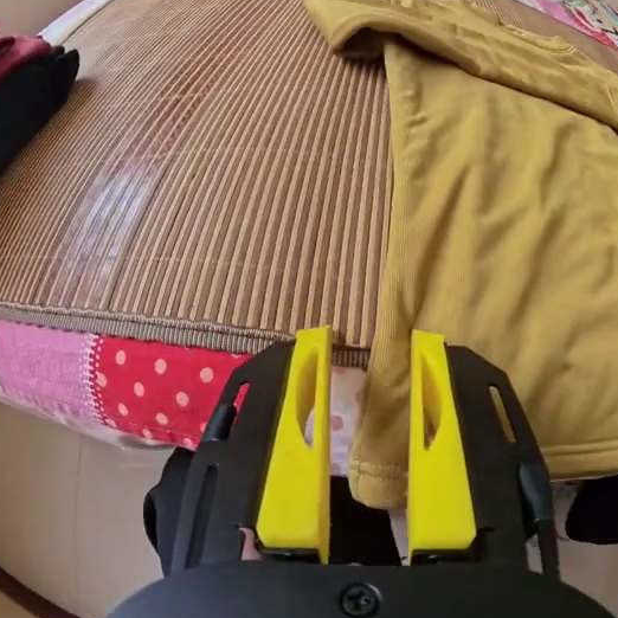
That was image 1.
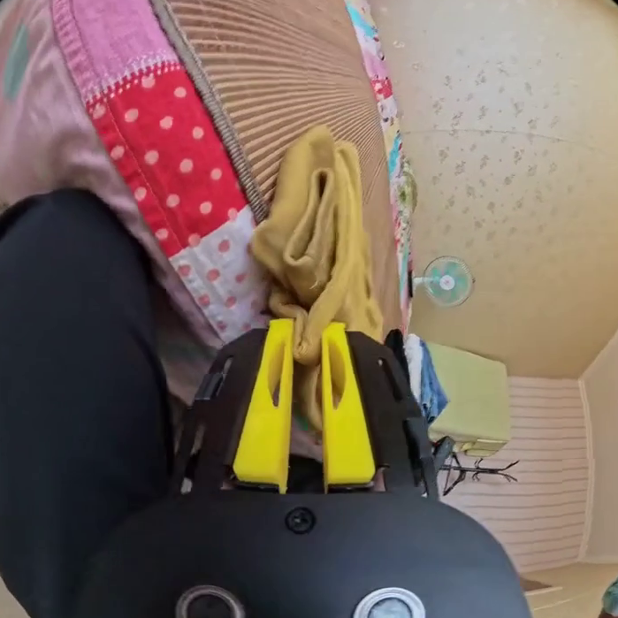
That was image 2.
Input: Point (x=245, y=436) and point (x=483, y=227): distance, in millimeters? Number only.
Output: 1968
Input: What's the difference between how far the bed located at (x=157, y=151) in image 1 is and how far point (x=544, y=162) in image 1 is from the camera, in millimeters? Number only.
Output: 59
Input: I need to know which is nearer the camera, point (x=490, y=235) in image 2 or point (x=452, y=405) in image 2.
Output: point (x=490, y=235) in image 2
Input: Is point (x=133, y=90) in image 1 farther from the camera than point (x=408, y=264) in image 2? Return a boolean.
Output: false
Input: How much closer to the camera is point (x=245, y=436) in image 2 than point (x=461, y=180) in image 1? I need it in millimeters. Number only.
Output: 121
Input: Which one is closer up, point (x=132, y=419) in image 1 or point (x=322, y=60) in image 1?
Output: point (x=132, y=419) in image 1
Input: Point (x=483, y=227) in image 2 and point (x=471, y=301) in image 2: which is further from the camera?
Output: point (x=471, y=301) in image 2
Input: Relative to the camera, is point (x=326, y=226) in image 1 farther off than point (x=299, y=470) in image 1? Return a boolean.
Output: true
